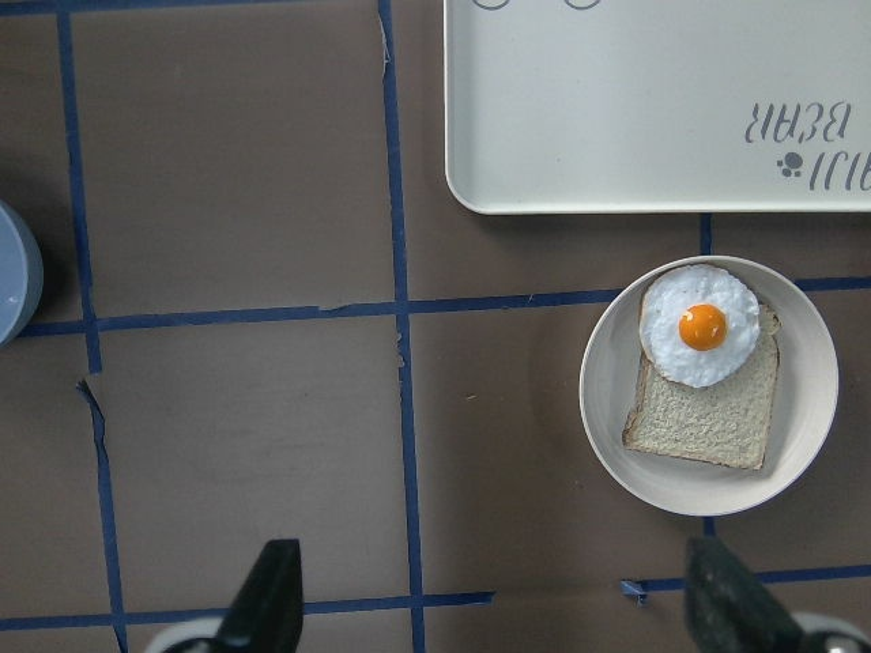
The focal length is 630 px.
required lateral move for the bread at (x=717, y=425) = right
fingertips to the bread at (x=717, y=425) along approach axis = 32.3 centimetres
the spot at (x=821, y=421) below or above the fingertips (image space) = above
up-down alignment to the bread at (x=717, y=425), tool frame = 5.2 centimetres down
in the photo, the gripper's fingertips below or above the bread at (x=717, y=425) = below
